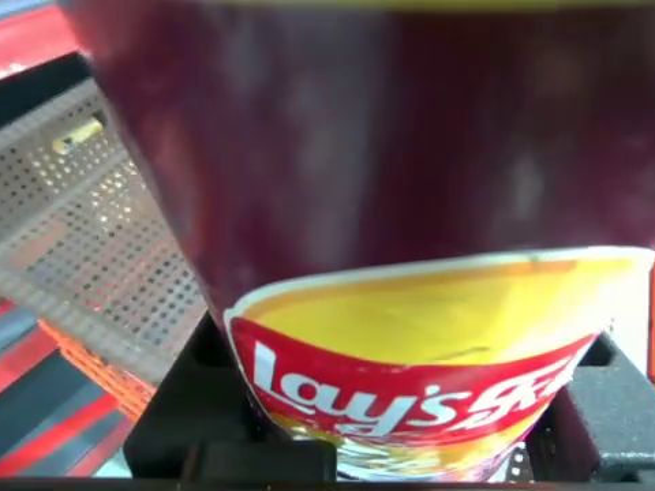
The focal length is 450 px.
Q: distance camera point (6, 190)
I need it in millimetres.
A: 430 millimeters
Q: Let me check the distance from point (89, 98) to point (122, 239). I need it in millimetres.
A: 154 millimeters
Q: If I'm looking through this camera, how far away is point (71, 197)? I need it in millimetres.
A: 475 millimeters
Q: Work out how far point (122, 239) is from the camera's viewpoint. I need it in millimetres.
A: 469 millimeters
